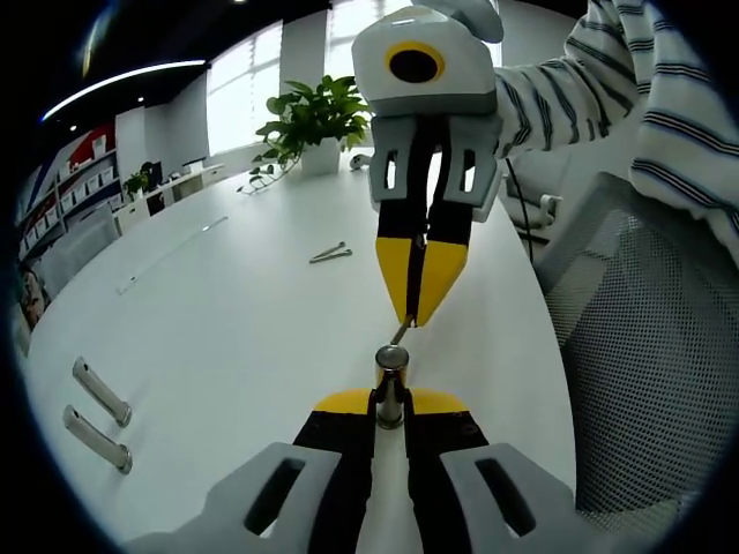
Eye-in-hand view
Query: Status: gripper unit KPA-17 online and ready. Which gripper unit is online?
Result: KPA-17
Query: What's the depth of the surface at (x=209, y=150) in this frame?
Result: 109.4 inches
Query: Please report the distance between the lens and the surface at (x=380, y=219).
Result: 5.2 inches
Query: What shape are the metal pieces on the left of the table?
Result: Cylindrical, with a wider end
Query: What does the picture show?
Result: Two grippers with yellow tips work on a small metal pin above a white table, with more metal parts and a potted plant nearby.
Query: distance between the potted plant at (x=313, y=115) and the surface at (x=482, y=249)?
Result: 25.8 inches
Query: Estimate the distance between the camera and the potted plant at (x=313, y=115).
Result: 23.7 inches
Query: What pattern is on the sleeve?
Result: The sleeve is white with dark stripes.
